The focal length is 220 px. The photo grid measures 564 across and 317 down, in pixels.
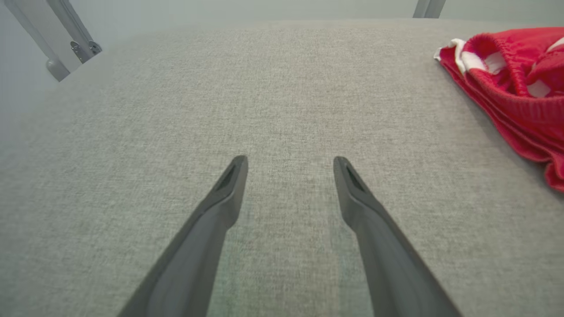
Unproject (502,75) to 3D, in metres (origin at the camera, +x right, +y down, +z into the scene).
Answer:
(0.150, -0.051, 0.140)

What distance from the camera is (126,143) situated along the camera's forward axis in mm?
156

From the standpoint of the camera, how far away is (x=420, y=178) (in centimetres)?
12.2

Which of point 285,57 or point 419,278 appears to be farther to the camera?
point 285,57

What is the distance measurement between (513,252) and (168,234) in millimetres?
172

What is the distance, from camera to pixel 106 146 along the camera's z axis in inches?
6.15

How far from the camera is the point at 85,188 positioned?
134 mm

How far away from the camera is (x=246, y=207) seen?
0.12 m

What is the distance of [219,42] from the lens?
26.1 centimetres

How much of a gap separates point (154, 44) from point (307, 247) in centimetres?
31.9

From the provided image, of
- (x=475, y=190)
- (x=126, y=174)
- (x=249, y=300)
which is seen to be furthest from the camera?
(x=126, y=174)

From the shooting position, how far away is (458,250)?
3.89 inches

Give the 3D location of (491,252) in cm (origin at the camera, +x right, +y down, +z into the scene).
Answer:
(10.0, 4.9, 9.7)

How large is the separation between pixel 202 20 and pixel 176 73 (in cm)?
49.0

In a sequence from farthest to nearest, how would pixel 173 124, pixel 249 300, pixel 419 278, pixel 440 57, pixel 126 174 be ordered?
pixel 440 57 → pixel 173 124 → pixel 126 174 → pixel 249 300 → pixel 419 278

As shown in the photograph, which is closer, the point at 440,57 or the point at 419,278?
the point at 419,278

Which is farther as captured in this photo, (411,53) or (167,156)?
(411,53)

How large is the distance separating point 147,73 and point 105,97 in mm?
46

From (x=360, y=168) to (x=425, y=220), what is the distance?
0.04 m

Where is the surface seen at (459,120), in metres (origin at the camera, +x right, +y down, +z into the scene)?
(0.123, -0.021, 0.146)

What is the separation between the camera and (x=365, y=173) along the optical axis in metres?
0.13

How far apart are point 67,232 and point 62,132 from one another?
10.6 cm

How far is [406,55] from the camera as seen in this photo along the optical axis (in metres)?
0.21
